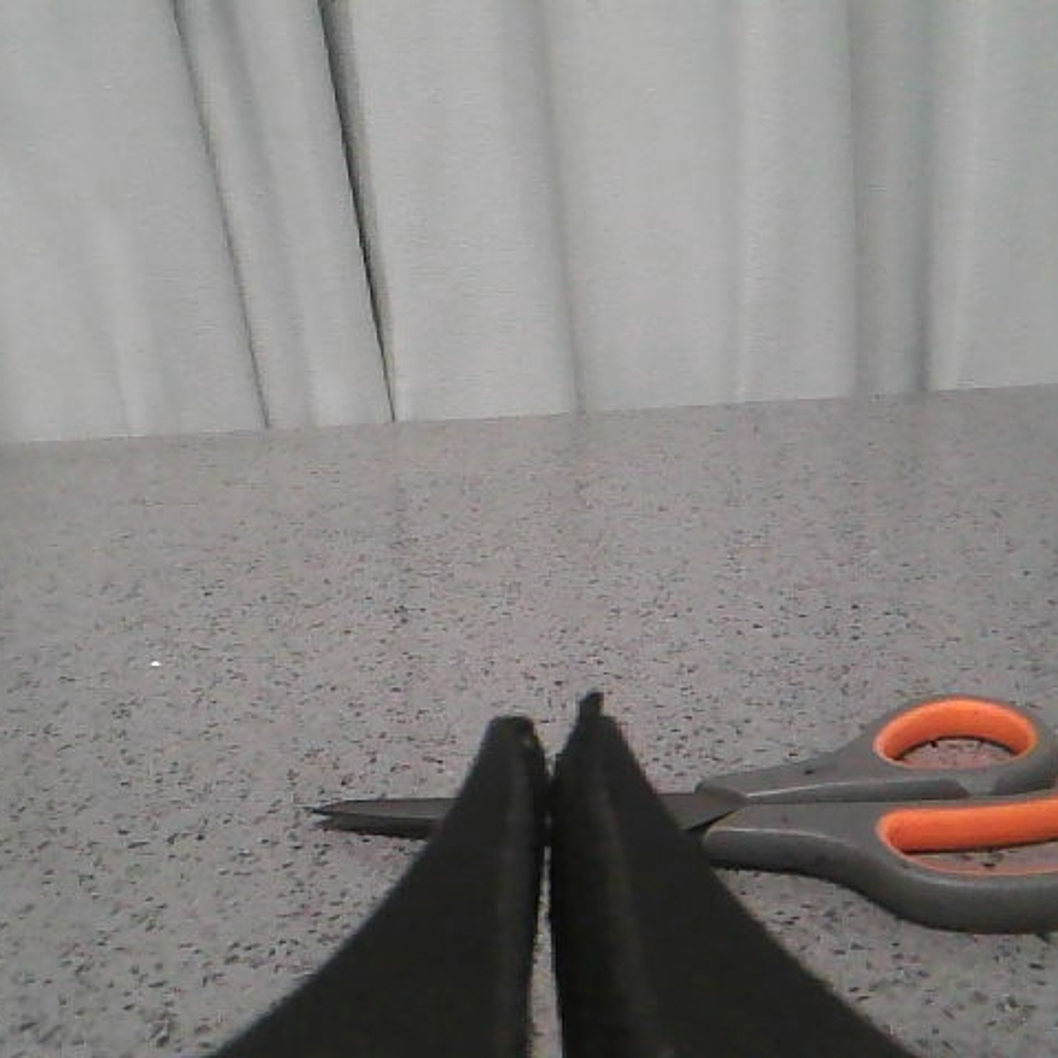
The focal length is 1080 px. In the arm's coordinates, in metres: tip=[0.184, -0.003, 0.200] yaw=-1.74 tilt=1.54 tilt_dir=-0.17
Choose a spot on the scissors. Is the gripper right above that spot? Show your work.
Scissors: at (946, 821)
Where the gripper would land: below the image
Offset right in the image ≈ 0.088 m
Offset up in the image ≈ 0.107 m
Image right, in the arm's axes = (cos(yaw), sin(yaw)) = (cos(-1.74), sin(-1.74)) = (-0.168, -0.986)
Image up, in the arm's axes = (-sin(yaw), cos(yaw)) = (0.986, -0.168)
Move = offset right × image right + offset up × image up = 0.088 × (-0.168, -0.986) + 0.107 × (0.986, -0.168) = (0.091, -0.105) m
New position = tip + move = (0.184, -0.003) + (0.091, -0.105) = (0.275, -0.108) m
Length of the move = √(0.091² + (-0.105)²) = 0.139 m
Lined up (within 0.02 m)? 0.139 ≥ 0.02, so no
